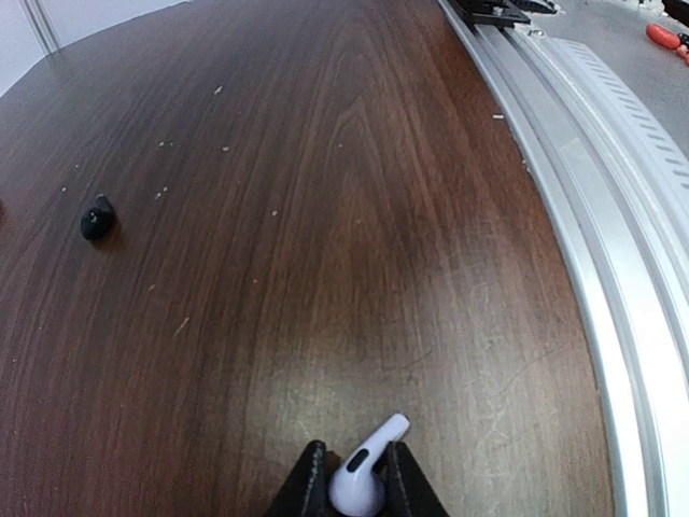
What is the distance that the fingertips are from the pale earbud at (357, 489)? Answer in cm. Estimated at 1.1 cm.
